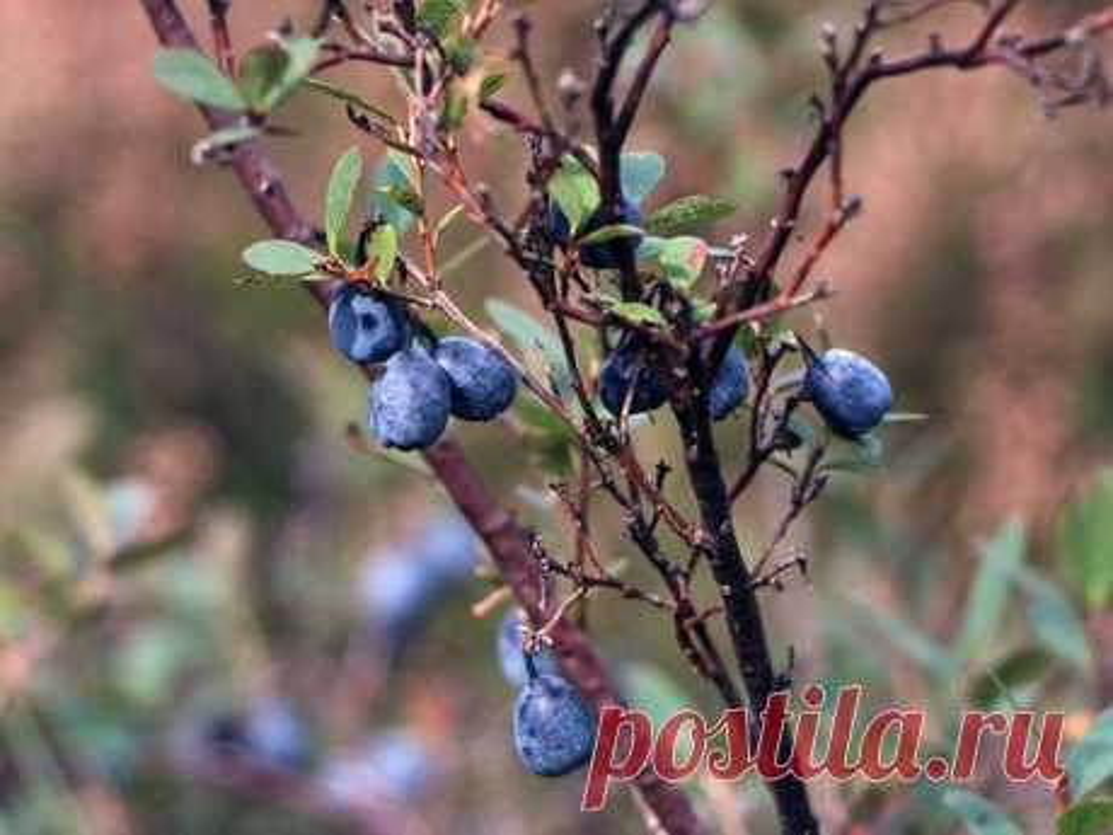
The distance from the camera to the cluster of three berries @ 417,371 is 326 mm.
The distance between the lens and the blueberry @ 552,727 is 343 mm.
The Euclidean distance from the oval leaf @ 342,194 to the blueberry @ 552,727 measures 64 mm.
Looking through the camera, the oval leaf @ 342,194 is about 337 mm away.
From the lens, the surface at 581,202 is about 318 mm away.
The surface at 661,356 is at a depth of 318 mm.
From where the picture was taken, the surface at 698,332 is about 316 mm away.
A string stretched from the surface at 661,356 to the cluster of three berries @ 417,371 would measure 27 mm.
